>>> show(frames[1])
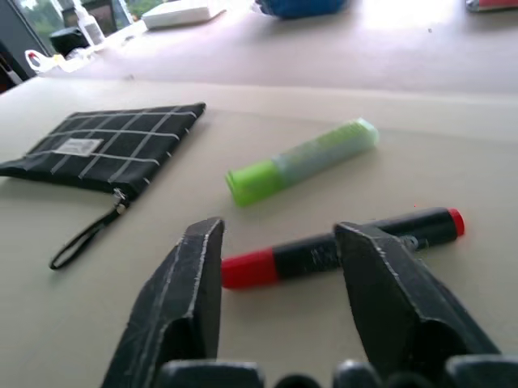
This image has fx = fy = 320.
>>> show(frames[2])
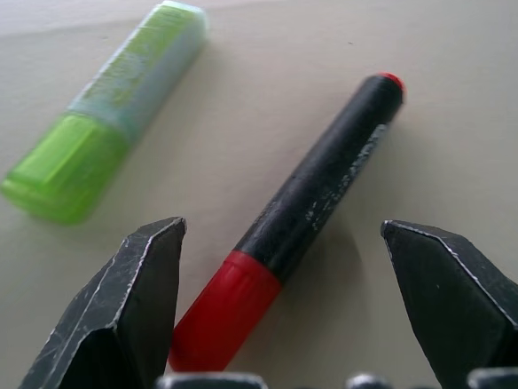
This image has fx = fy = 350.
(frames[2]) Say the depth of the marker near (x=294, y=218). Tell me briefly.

Around 10.6 cm.

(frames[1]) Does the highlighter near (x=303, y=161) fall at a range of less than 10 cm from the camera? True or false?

false

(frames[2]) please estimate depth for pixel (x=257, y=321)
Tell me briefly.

10.0 cm, roughly.

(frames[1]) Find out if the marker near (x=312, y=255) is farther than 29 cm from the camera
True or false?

false

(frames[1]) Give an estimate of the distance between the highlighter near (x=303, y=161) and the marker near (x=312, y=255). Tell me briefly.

They're about 7.1 cm apart.

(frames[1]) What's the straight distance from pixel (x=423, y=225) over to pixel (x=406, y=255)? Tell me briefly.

About 9.6 cm apart.

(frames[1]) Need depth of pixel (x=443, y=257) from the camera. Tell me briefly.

Maybe 15.5 cm.

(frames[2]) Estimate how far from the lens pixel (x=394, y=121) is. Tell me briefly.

Its depth is about 14.1 cm.

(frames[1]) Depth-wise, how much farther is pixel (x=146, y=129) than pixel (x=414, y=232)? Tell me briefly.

Looks like 16.0 cm.

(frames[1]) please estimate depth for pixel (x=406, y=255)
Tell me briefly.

7.2 cm.

